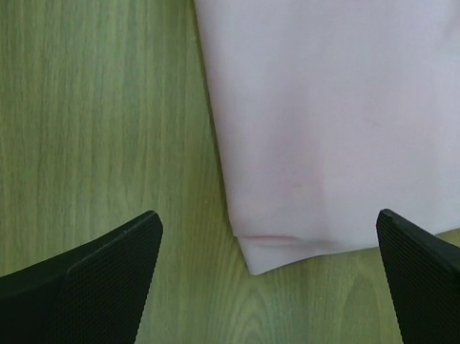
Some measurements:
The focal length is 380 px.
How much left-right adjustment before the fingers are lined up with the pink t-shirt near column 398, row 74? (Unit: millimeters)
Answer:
Right 76 mm.
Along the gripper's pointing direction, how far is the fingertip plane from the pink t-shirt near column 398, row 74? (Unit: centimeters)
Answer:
10.4 cm.
